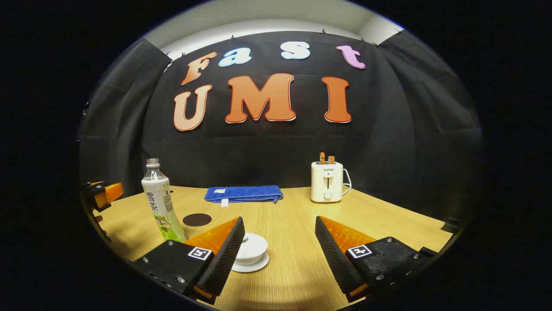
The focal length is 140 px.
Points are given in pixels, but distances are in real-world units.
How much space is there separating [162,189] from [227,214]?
0.893 feet

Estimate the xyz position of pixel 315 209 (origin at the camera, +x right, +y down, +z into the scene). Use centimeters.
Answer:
(13.7, 19.8, 44.4)

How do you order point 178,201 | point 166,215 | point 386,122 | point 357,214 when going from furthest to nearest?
point 386,122 > point 178,201 > point 357,214 > point 166,215

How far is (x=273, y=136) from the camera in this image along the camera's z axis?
2.309ft

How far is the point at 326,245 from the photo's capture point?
9.7cm

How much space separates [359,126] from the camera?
672mm

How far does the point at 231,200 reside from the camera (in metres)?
0.542

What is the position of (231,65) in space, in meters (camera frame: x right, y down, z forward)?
(-0.293, -0.698, 0.660)

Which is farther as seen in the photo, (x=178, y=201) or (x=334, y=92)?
(x=334, y=92)

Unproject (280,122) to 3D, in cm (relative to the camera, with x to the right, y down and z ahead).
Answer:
(1.8, -22.2, 69.4)

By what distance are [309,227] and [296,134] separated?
0.521 meters

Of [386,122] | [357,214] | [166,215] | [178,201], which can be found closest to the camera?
[166,215]

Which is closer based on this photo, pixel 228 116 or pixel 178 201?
pixel 178 201

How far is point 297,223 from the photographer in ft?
1.127

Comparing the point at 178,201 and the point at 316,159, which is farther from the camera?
the point at 316,159

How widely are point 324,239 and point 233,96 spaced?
2.649 feet

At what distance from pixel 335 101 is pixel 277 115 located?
0.343 m

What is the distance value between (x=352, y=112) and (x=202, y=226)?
2.963ft

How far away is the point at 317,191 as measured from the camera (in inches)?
19.76

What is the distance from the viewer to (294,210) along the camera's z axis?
1.477 feet

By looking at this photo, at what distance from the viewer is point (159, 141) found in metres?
0.681

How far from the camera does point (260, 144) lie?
711mm

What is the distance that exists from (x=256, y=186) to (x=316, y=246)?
0.519 m
